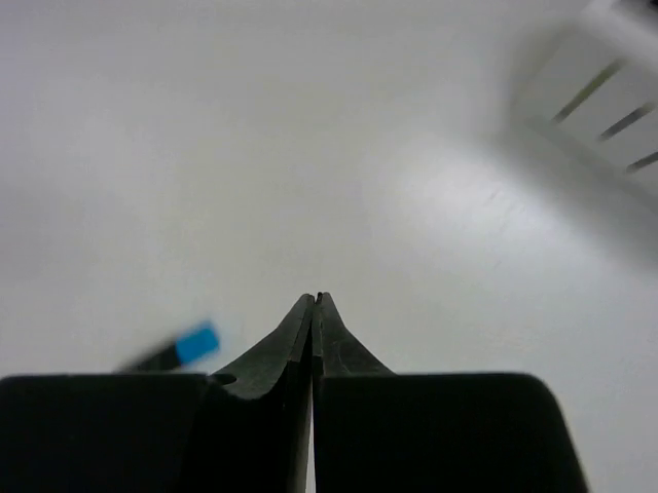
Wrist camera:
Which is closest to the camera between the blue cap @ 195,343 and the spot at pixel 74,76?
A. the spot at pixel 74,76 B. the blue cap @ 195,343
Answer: B
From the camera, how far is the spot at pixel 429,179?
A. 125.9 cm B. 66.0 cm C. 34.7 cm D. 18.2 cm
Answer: C
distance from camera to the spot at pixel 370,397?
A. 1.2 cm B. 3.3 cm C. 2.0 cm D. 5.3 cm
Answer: B
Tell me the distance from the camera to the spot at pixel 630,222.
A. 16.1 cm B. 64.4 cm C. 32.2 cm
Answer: C
